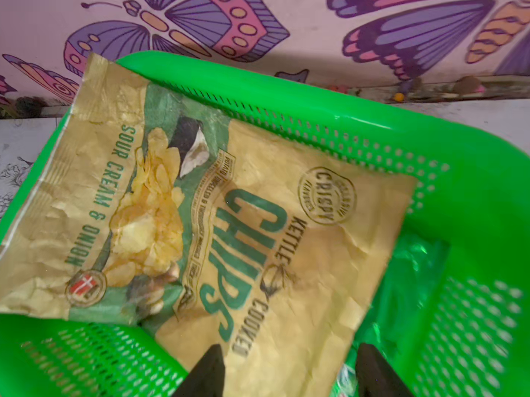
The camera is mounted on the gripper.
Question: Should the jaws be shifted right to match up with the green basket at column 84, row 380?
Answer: no

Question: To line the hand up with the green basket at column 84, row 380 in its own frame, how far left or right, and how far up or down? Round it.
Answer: It's 0.14 meters to the left and 0.08 meters down in the gripper's frame.

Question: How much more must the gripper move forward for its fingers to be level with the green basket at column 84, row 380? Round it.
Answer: Estimated 0.04 meters.

